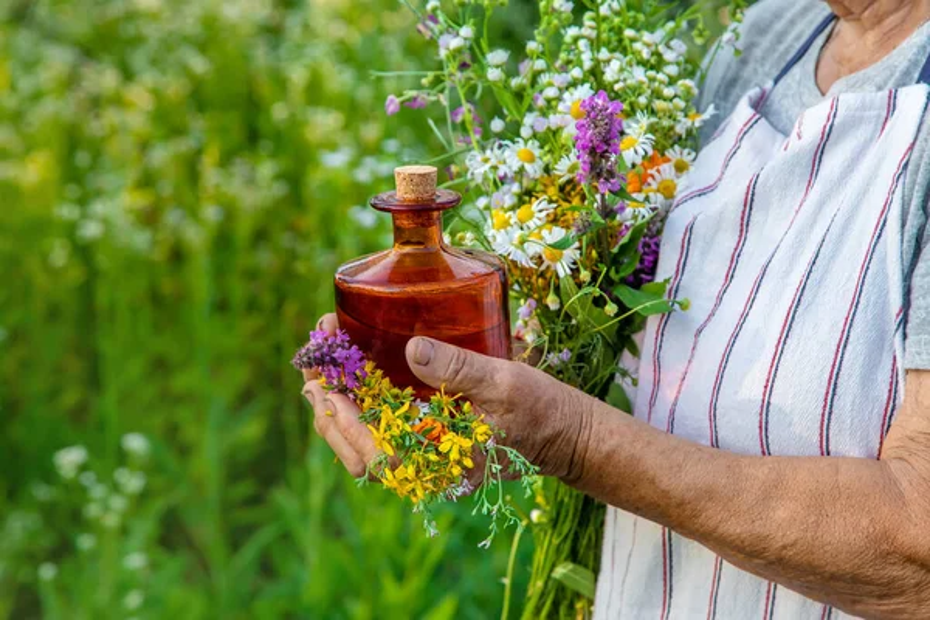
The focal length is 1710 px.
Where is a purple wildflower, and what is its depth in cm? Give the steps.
Location: (600, 141)
Endpoints: (600, 92), (602, 192)
Span in the image = √((602 - 600)² + (192 - 92)²) = 100 px
Real span ≈ 6.0 cm
Depth = focal length × real span / span in the image = 1710 × 6.0 / 100 = 102.6 cm
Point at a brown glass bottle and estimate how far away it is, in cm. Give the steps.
Location: (422, 284)
Endpoints: (406, 166), (431, 392)
Span in the image = √((431 - 406)² + (392 - 166)²) = 227 px
Real span ≈ 13.5 cm
Depth = focal length × real span / span in the image = 1710 × 13.5 / 227 = 101.7 cm
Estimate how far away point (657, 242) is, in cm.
115.5
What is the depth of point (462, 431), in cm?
98.0
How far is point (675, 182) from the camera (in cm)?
114.7
